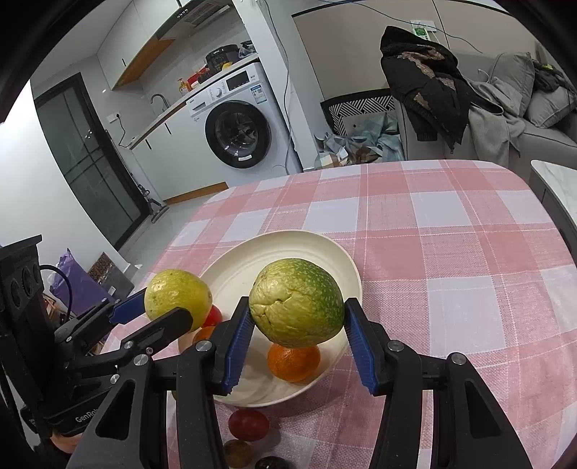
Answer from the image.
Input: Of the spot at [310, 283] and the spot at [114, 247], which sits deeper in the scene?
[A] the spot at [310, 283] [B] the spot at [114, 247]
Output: B
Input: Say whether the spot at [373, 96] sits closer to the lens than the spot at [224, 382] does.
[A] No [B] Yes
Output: A
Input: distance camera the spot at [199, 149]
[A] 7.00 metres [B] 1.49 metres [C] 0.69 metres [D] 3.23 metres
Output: B
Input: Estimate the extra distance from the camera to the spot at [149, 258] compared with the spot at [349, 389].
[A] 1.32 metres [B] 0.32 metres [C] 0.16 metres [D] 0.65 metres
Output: A
